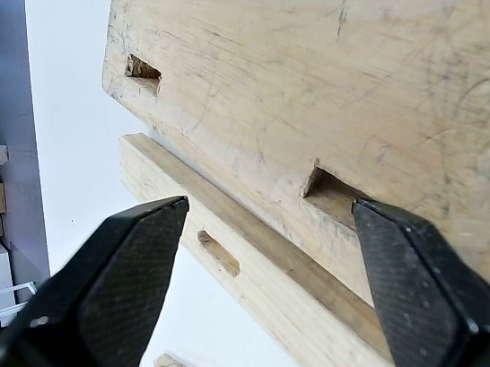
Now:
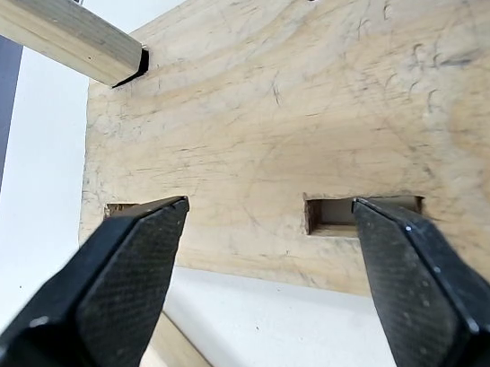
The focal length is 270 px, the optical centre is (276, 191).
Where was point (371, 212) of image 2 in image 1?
on the gripper
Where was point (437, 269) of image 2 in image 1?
on the gripper
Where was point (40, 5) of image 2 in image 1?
out of view
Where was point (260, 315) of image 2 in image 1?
hidden
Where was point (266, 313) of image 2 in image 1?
hidden
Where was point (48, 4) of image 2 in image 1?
out of view
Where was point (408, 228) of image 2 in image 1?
on the gripper
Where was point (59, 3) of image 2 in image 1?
out of view
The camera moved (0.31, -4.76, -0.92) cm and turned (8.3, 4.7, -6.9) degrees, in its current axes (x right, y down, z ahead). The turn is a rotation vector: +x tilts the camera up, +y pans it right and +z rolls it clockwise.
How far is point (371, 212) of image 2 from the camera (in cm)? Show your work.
In image 1: it moves with the camera, so can't triangulate
Depth ≈ 7.8 cm
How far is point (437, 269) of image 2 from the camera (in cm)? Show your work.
In image 1: it moves with the camera, so can't triangulate
Depth ≈ 5.6 cm
